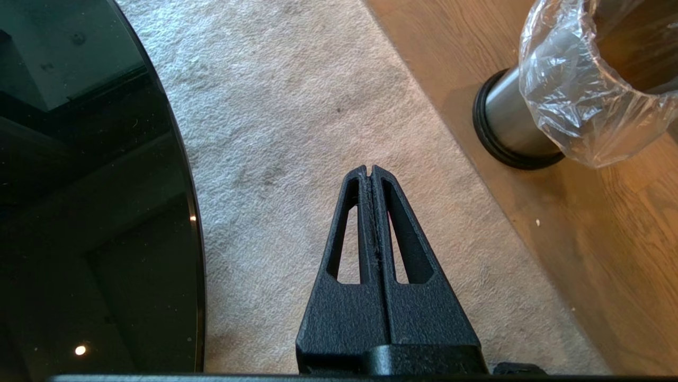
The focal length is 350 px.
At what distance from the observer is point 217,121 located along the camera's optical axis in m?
0.73

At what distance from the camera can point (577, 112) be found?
0.45m

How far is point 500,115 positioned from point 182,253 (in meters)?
0.66

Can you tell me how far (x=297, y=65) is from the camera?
764 mm

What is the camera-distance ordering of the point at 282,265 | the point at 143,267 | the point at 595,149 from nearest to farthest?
the point at 143,267 < the point at 595,149 < the point at 282,265

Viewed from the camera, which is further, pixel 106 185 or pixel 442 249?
pixel 442 249

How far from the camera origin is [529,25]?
0.50 meters

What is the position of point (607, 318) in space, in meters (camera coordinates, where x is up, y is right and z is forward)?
(-0.237, 0.537, 0.691)

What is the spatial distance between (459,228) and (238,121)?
20.19 inches

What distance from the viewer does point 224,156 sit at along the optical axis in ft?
2.35

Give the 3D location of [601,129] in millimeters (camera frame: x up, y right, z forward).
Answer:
(91, 340, 445)

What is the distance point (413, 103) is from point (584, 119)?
36.6 centimetres

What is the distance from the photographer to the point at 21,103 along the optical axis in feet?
0.83

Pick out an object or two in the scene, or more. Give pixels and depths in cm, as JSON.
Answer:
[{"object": "bin", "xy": [508, 122], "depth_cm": 68.0}]

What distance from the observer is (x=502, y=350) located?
2.184 ft

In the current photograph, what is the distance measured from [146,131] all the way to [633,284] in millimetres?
897

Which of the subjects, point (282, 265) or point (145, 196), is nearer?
point (145, 196)

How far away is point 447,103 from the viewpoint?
2.510 ft
